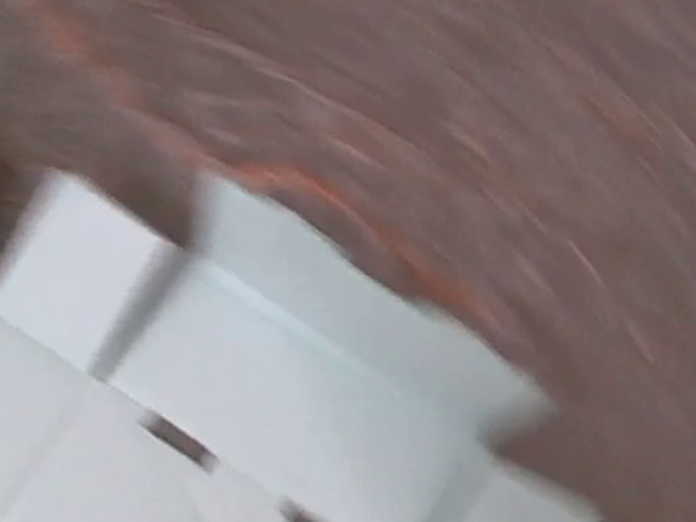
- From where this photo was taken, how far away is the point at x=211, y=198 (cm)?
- Approx. 23.2 cm
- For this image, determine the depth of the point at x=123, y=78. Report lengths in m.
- Approx. 0.247 m
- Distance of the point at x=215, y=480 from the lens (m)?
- Approx. 0.214 m
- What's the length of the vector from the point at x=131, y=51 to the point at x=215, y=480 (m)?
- Approx. 0.133 m
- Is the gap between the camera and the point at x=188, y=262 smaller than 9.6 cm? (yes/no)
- No
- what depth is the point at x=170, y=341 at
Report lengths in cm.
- Approx. 22.4 cm
